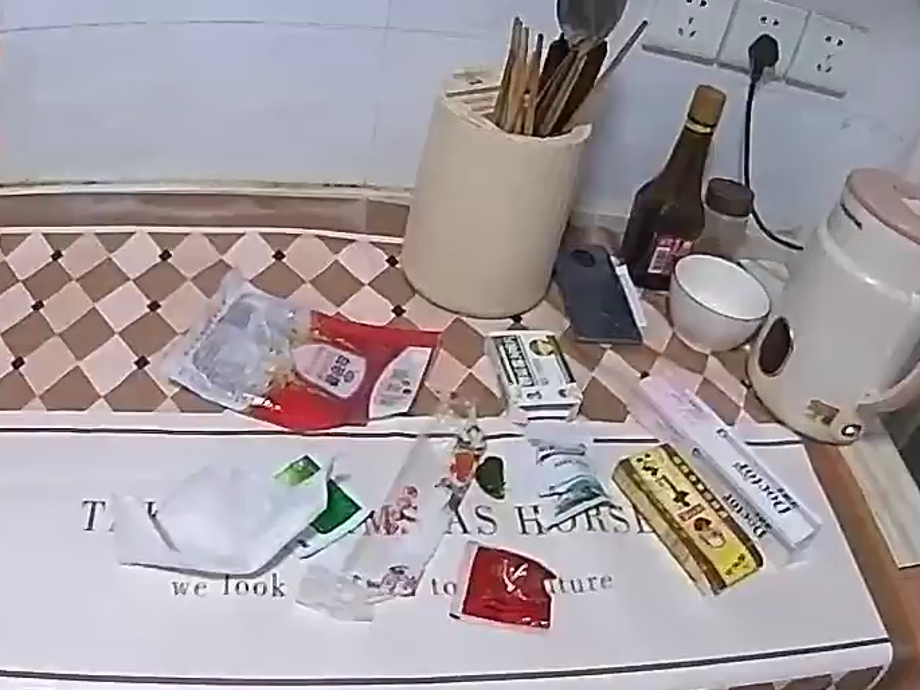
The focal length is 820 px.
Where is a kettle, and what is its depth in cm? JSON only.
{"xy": [860, 322], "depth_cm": 66.1}
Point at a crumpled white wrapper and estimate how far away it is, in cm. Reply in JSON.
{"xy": [222, 513], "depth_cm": 61.0}
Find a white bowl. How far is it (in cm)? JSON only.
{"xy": [719, 302], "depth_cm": 82.1}
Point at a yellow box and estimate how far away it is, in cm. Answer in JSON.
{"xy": [688, 520], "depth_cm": 65.1}
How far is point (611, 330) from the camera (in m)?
0.822
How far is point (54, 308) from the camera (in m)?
0.737
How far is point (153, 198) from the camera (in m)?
0.836
